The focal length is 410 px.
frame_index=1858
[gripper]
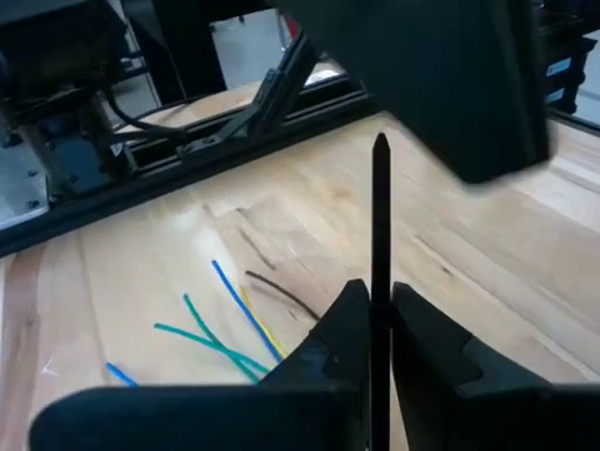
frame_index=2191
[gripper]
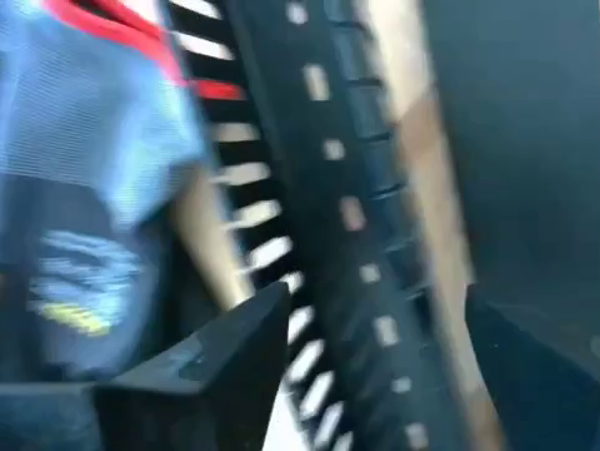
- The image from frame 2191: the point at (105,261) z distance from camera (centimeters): 18
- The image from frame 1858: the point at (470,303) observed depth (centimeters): 21
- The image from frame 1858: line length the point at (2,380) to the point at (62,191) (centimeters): 14
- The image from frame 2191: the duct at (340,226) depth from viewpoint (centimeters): 14
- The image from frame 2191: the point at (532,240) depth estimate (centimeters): 13
